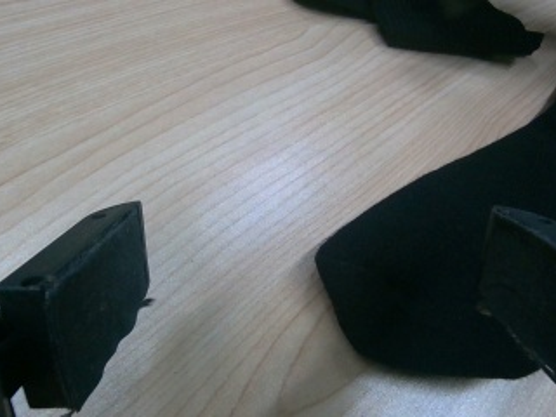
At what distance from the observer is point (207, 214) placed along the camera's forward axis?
0.458 feet

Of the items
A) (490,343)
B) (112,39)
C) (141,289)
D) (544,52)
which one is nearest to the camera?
(141,289)

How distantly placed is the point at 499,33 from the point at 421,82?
0.074 m

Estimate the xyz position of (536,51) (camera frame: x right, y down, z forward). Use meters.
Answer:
(0.166, -0.101, 0.241)

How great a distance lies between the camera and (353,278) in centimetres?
13.0

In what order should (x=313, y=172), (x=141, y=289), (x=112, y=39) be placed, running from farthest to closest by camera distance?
(x=112, y=39) → (x=313, y=172) → (x=141, y=289)

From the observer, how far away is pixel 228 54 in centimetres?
19.0

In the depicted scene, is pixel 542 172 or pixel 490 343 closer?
pixel 490 343

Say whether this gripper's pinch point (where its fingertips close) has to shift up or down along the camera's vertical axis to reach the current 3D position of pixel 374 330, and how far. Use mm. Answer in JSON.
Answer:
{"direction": "down", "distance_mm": 32}

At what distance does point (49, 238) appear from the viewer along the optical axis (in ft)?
0.411

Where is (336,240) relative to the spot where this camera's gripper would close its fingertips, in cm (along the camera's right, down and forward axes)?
(1.2, 0.4, 2.5)

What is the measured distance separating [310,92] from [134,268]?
12.9 centimetres

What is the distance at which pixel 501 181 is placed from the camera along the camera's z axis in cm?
16.8

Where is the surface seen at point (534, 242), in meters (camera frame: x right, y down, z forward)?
(0.052, 0.007, 0.076)

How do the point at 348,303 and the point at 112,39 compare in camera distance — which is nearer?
the point at 348,303

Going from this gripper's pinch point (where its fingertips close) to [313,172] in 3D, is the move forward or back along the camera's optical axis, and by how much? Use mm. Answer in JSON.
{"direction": "forward", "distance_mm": 45}

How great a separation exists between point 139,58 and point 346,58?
107 millimetres

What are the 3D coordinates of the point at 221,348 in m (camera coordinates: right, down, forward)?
(-0.017, 0.043, 0.116)

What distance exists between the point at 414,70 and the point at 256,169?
0.118 metres

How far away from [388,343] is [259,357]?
42 mm

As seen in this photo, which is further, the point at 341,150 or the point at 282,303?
the point at 341,150

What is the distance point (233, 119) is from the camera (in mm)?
168

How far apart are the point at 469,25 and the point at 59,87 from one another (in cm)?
23.0

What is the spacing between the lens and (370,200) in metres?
0.155

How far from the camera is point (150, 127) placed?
0.516 feet

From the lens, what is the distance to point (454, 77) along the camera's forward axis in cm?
21.1

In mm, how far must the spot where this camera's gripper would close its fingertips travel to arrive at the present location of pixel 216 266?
37
